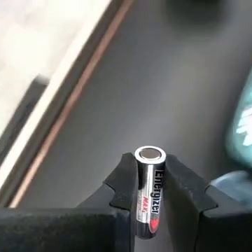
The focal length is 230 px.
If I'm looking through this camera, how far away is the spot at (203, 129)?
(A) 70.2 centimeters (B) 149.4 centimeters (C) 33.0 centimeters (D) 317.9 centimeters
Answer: (C) 33.0 centimeters
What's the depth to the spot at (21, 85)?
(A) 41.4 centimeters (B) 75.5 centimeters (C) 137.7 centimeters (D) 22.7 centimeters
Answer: (C) 137.7 centimeters
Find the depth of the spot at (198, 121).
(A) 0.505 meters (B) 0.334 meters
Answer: (B) 0.334 meters
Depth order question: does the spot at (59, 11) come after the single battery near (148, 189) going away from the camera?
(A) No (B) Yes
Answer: (B) Yes
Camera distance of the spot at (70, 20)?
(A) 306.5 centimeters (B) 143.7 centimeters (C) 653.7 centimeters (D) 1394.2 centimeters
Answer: (B) 143.7 centimeters
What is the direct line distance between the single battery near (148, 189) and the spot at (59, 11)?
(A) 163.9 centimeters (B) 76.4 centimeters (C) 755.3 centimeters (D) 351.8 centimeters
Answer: (A) 163.9 centimeters
